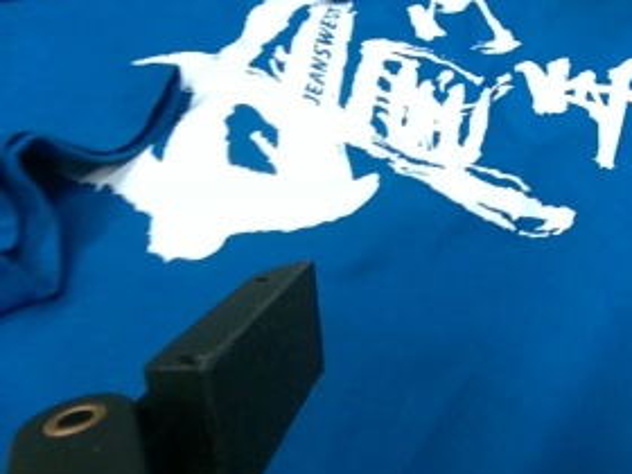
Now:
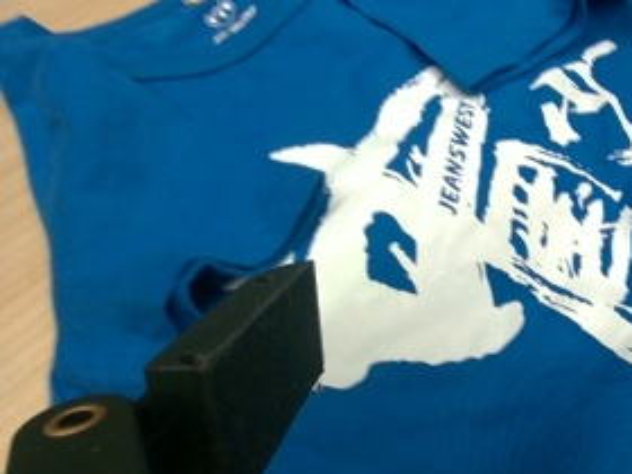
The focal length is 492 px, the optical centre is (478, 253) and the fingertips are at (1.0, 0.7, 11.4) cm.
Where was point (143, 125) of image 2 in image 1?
out of view
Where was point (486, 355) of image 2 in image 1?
[339, 218]
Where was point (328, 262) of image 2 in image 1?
[188, 151]
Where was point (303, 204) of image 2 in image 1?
[159, 96]
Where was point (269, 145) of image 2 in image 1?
[132, 54]
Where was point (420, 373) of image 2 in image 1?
[275, 240]
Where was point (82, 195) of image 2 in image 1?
out of view
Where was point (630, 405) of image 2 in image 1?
[482, 253]
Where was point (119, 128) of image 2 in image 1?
out of view
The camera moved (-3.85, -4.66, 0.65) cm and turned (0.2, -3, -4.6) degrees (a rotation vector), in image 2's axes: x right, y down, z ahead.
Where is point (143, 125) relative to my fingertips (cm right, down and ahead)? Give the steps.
Same point in image 1: out of view, so can't triangulate
Depth by eye ~ 18.9 cm
Right of the camera ~ -13.0 cm
Down from the camera ~ -5.0 cm
Offset = (right, down, depth) - fingertips = (-13.0, -5.0, 18.9) - (1.0, 0.7, 11.4) = (-14.0, -5.7, 7.5) cm
Is that point where the fingertips would close? no
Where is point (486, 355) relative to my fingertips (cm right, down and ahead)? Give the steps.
Same point in image 1: (339, 218)
Lens distortion: small
With the camera's turn undone = (339, 218) rotated by (-0.2, 3, 4.6) degrees = (370, 210)
Shift in y = 210 - 355 = -145 px
Pixels from centre = 210 - 253 = -43 px
Depth = (focal length * move down - pixels from centre * move ahead) / shift = (492 * (-4.66) - (-43) * 0.65) / (-145) = (-2292.72 - (-27.95)) / (-145) = -2264.77 / (-145) = 15.6 cm
Right of the camera = (x - centre x) * depth / focal length = (486 - 478) * 15.6 / 492 = 0.3 cm
Down from the camera = (y - centre y) * depth / focal length = (355 - 253) * 15.6 / 492 = 3.2 cm
Offset = (right, down, depth) - fingertips = (0.3, 3.2, 15.6) - (1.0, 0.7, 11.4) = (-0.7, 2.5, 4.2) cm
Is that point where the fingertips would close? no
